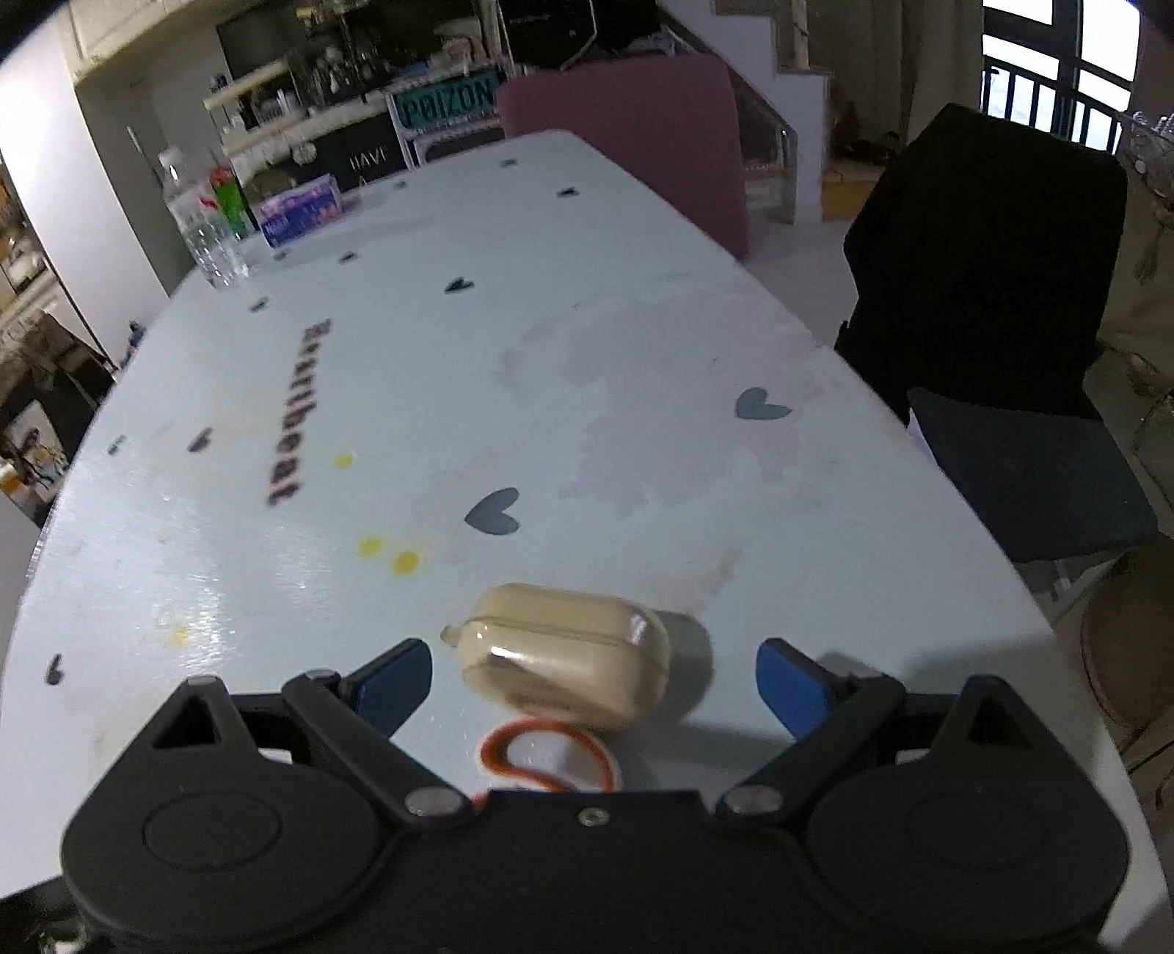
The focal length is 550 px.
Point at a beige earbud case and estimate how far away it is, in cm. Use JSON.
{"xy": [569, 654], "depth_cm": 16.5}
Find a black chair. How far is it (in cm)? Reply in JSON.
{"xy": [991, 257], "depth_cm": 53.3}
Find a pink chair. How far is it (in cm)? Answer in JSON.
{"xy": [639, 125], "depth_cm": 127.5}
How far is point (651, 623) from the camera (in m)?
0.17
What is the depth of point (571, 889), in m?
0.04
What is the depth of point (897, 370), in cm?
72.3
